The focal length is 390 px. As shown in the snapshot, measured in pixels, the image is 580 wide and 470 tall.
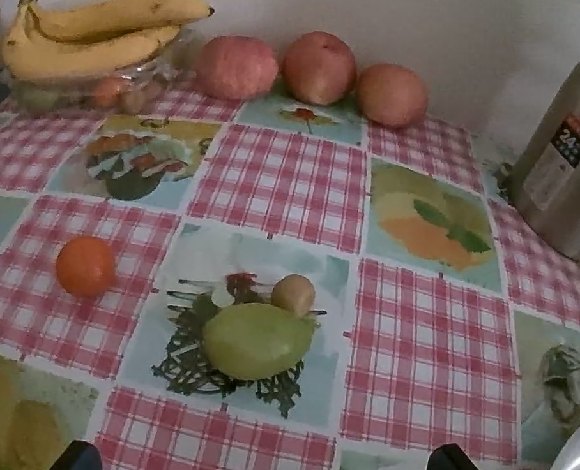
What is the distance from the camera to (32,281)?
0.701ft

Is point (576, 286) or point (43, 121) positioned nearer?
point (576, 286)

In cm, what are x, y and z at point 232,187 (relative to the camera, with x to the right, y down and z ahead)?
(-4.2, -3.6, 28.7)

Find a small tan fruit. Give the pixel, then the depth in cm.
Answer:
(296,293), 21.3 cm

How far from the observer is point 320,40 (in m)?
0.36

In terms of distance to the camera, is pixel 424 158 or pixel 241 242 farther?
pixel 424 158

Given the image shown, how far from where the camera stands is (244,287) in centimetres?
23.4

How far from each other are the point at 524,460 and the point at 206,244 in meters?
0.25

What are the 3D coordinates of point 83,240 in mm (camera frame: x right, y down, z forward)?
(-117, -2, 204)

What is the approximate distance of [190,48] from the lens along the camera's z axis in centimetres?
39.0

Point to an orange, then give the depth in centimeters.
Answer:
[85,266], 19.7 centimeters

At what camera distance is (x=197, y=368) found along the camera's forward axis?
0.20m

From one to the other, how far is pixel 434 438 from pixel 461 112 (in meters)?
0.37

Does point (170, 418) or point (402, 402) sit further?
point (402, 402)

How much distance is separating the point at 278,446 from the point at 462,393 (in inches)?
4.63

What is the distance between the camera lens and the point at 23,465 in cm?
14.0

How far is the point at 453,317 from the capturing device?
0.800ft

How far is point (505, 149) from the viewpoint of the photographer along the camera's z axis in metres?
0.43

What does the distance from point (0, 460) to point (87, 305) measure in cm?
10.6

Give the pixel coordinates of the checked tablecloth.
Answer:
[274,180]
